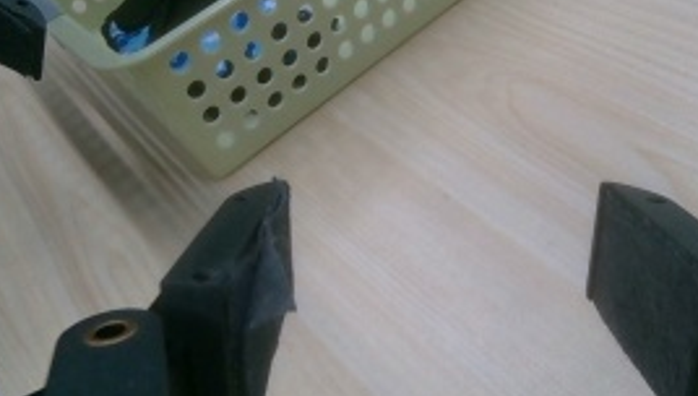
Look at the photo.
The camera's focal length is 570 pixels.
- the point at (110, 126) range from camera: 33 centimeters
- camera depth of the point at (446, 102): 27 centimeters
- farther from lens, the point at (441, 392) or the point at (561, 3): The point at (561, 3)
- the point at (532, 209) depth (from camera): 23 centimeters
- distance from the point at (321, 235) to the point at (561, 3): 18 centimeters
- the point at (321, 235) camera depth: 25 centimeters
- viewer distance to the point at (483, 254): 22 centimeters
